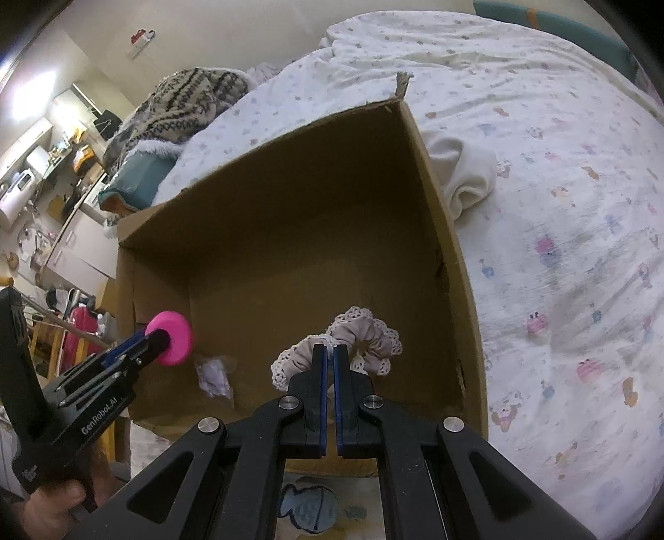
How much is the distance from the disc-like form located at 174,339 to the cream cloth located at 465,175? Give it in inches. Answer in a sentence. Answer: Measured point to point, the disc-like form located at 174,339 and the cream cloth located at 465,175 are 11.0in apart.
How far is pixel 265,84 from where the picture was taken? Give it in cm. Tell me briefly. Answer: From the viewpoint of this photo, pixel 265,84 is 63.5cm away.
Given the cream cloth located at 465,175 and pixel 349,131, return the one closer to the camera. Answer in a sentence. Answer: In the comparison between the cream cloth located at 465,175 and pixel 349,131, the closer to the camera is pixel 349,131.
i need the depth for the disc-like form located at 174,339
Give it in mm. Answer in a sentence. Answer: The z-distance from the camera to the disc-like form located at 174,339 is 184mm.
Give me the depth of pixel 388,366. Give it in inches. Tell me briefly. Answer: Pixel 388,366 has a depth from the camera of 5.9in.
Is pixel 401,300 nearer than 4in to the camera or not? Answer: No
